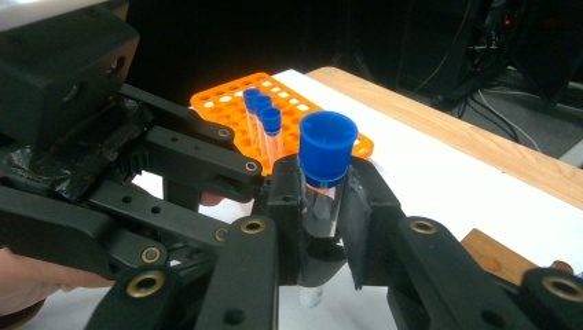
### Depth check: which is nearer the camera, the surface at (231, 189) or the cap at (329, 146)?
cap at (329, 146)

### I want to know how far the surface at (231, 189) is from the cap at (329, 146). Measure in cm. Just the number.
7.3

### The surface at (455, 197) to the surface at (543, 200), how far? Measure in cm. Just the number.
8.3

